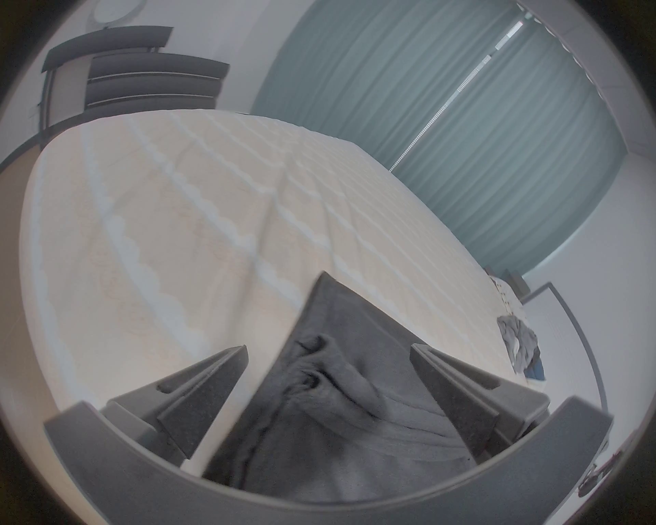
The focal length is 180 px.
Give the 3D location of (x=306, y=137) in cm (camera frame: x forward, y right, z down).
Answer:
(49.9, -6.6, -40.6)

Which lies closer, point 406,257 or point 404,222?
point 406,257

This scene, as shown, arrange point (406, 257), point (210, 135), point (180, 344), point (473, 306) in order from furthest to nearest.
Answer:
point (473, 306)
point (406, 257)
point (210, 135)
point (180, 344)

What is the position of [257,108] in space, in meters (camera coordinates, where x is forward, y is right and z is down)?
(1.498, -0.775, -1.718)

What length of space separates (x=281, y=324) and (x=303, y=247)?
83mm

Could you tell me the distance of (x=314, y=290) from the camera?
140 millimetres

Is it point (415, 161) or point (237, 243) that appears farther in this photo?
point (415, 161)

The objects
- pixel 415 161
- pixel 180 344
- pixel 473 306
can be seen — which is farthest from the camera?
pixel 415 161

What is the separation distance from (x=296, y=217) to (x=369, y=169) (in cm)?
65.4

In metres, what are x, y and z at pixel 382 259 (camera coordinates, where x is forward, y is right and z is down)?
(0.256, 0.081, -0.005)

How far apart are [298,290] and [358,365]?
0.245ft

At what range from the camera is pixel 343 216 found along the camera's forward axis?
0.881 ft

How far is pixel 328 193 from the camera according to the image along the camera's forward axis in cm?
29.2

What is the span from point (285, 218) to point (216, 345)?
14.1 centimetres

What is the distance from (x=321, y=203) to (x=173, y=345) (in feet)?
0.77

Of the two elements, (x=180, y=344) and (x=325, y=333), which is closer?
(x=180, y=344)

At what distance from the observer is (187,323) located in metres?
0.08

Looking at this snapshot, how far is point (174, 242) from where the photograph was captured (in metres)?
0.10

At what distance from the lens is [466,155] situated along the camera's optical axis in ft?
3.41

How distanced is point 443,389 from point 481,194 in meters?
1.75

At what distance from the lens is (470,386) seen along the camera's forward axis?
4.4 cm

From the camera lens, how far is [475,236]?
1.31 m

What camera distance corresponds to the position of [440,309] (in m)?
0.27
